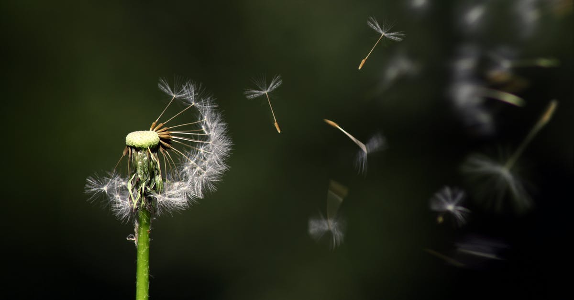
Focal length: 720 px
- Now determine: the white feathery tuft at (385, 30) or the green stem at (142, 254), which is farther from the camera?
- The white feathery tuft is more distant.
